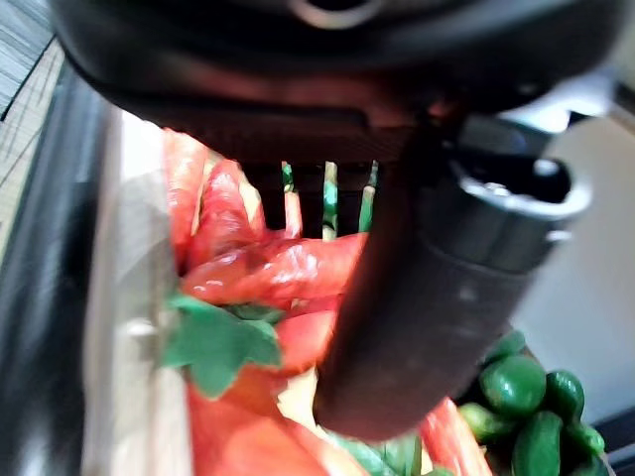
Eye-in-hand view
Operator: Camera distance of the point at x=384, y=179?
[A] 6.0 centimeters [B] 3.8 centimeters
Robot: [A]
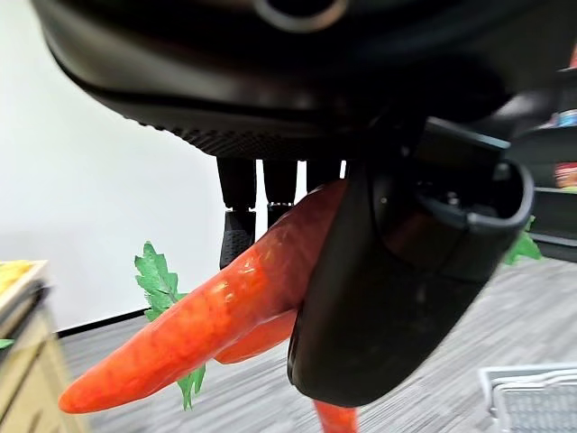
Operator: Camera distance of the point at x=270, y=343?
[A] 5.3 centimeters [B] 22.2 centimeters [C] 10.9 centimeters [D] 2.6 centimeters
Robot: [C]
